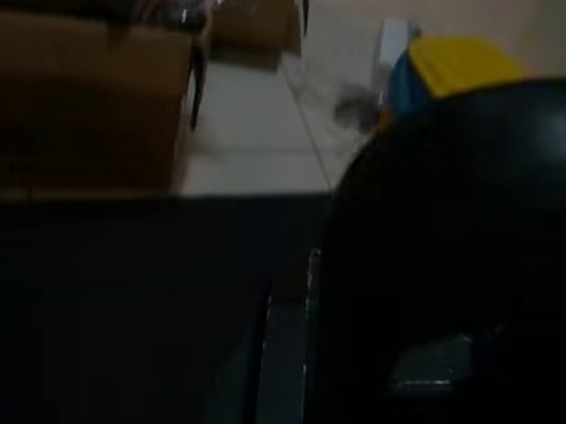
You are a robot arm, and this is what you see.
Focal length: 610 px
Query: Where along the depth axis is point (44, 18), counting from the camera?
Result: 82 cm
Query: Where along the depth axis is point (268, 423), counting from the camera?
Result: 6 cm
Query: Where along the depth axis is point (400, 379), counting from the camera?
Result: 6 cm
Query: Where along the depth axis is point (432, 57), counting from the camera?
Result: 112 cm
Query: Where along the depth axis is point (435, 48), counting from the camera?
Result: 114 cm
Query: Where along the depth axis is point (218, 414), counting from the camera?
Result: 7 cm
